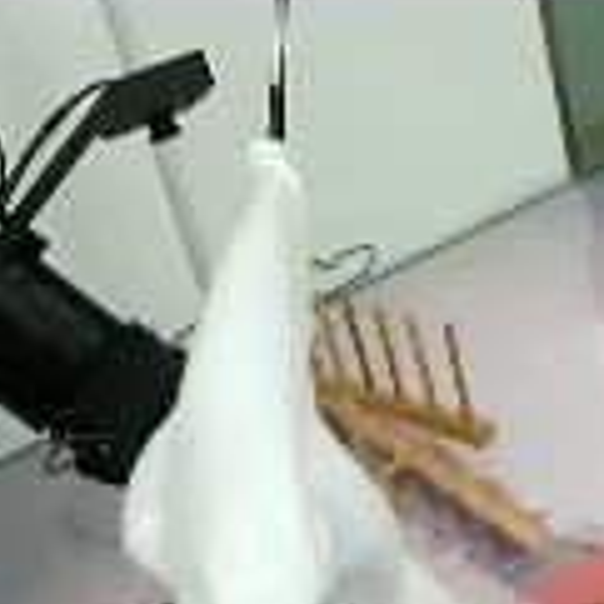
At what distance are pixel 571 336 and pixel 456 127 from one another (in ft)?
1.216

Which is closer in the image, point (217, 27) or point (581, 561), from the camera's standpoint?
point (581, 561)

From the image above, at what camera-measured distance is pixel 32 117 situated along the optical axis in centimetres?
110.2

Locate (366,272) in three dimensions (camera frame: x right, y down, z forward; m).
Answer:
(0.075, -0.034, 1.346)

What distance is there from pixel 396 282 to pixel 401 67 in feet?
0.768

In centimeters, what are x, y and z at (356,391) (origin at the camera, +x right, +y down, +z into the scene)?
(5.2, 8.5, 109.3)

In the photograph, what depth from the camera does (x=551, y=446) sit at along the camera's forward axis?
91.8 cm

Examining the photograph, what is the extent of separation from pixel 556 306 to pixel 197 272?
37.6cm

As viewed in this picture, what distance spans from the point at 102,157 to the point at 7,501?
363mm

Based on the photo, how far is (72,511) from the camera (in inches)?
40.31

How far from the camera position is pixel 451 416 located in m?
0.994

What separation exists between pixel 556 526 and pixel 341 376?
0.348 m

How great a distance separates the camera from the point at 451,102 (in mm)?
1357

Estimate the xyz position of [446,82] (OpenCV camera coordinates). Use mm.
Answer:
(161, -243, 1345)

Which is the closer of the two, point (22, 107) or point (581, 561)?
point (581, 561)

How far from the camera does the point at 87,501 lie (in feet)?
3.400

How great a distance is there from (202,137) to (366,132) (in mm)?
200

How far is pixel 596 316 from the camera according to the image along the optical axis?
111.6 cm

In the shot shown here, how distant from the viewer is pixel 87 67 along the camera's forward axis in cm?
112.1

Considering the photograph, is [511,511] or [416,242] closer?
[511,511]

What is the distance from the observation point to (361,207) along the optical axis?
1.325 m
